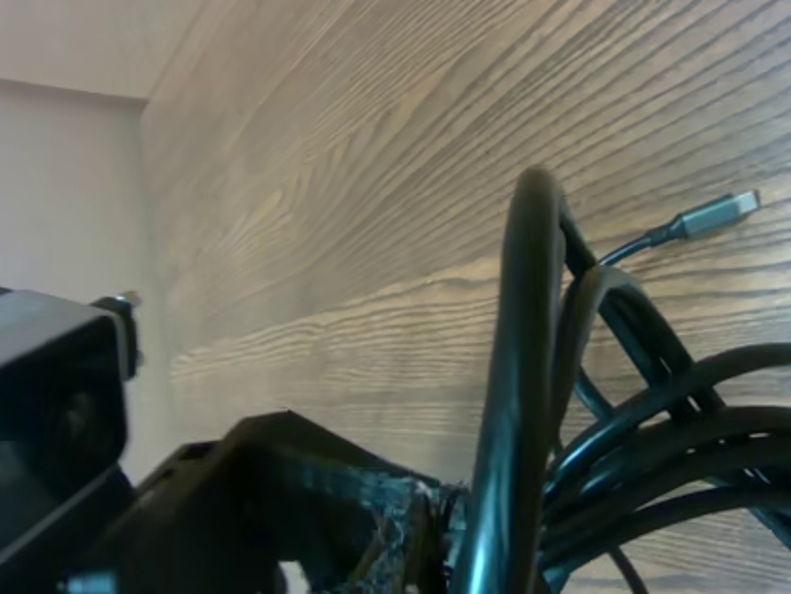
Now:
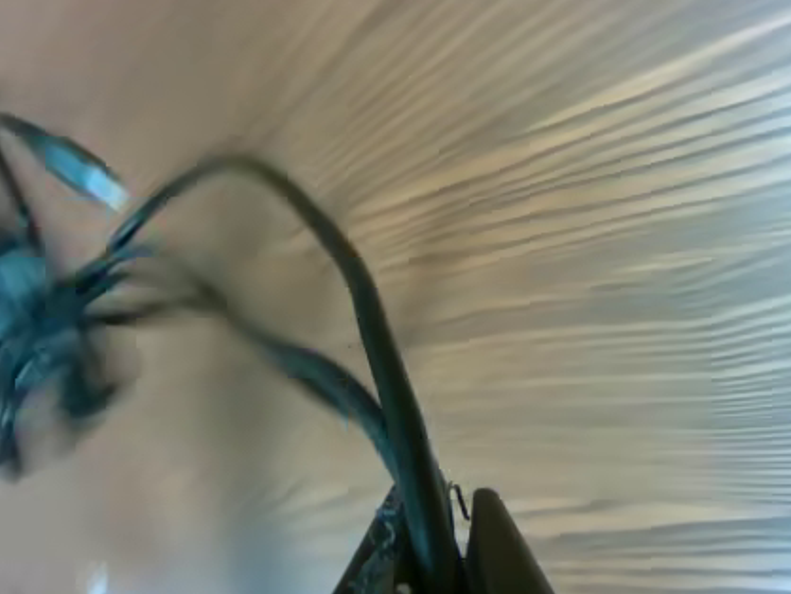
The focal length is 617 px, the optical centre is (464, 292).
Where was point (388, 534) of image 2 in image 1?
on the gripper
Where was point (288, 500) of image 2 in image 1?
hidden
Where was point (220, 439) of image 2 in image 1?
hidden
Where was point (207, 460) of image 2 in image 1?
hidden
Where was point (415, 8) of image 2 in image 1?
[662, 18]
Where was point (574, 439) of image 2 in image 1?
out of view
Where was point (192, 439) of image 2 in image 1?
hidden
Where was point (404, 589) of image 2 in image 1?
on the gripper
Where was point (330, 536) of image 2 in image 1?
hidden
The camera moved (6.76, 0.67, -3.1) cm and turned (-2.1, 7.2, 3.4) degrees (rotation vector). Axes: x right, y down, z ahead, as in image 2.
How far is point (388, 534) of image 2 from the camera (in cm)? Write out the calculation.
Same point in image 1: it moves with the camera, so can't triangulate
Estimated depth ≈ 7.5 cm
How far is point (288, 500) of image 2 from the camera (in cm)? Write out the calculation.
Same point in image 1: hidden, so can't triangulate
Estimated depth ≈ 44.6 cm
